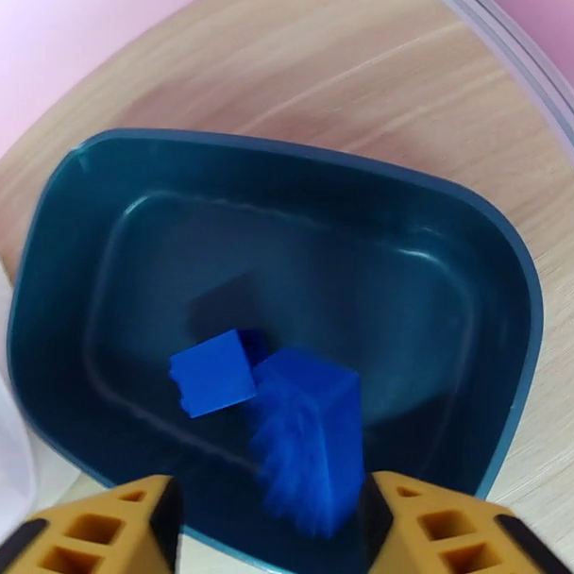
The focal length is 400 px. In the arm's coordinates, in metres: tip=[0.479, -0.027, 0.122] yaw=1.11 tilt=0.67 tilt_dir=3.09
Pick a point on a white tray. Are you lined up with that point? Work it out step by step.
White tray: at (2, 475)
Where the gripper would land, going straight down: (335, 419)
Error right in the picture ≈ -0.284 m
Error up in the picture ≈ -0.083 m
Picture right, in the arm's axes = (cos(yaw), sin(yaw)) = (cos(1.11), sin(1.11)) = (0.445, 0.896)
Picture up, in the arm's axes = (-sin(yaw), cos(yaw)) = (-0.896, 0.445)
Move = error right · picture right + error up · picture up = -0.284 · (0.445, 0.896) + (-0.083) · (-0.896, 0.445) = (-0.052, -0.291) m
Goal = tip + move = (0.479, -0.027) + (-0.052, -0.291) = (0.427, -0.318) m
Distance to move = √((-0.052)² + (-0.291)²) = 0.296 m
Lined up (within 0.02 m)? 0.296 ≥ 0.02, so no
